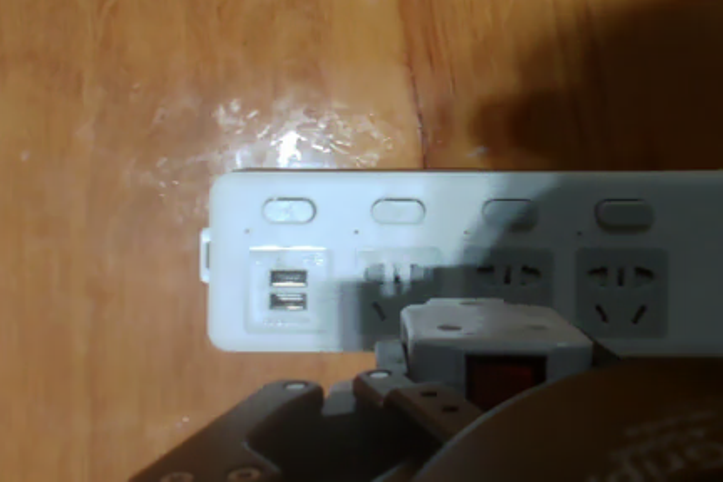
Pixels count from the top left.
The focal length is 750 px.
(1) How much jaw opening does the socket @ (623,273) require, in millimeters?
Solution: Roughly 34 mm.
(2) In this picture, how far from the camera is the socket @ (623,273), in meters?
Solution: Roughly 0.285 m.
